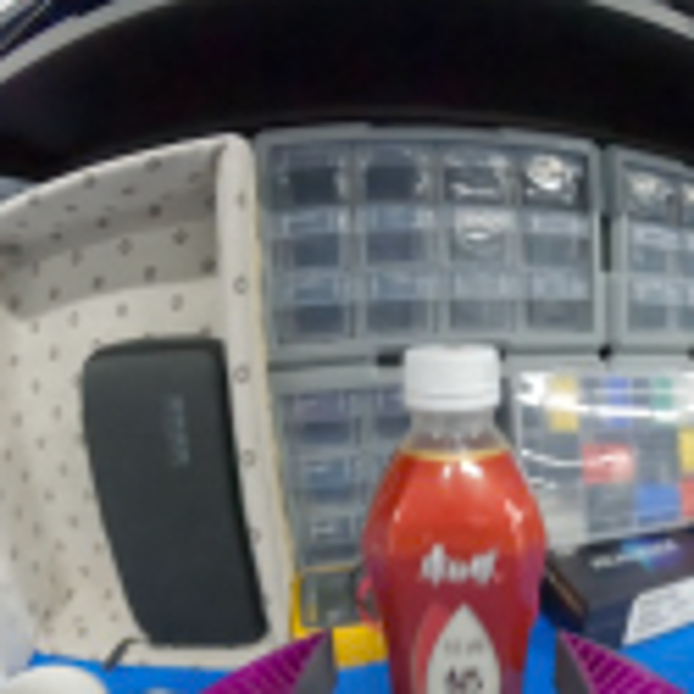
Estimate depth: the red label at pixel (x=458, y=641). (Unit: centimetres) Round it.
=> About 13 cm
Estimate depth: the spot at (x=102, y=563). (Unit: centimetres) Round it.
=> About 36 cm
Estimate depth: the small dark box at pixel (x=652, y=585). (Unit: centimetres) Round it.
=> About 25 cm
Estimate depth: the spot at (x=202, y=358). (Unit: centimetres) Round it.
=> About 28 cm
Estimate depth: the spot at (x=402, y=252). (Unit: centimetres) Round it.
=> About 36 cm
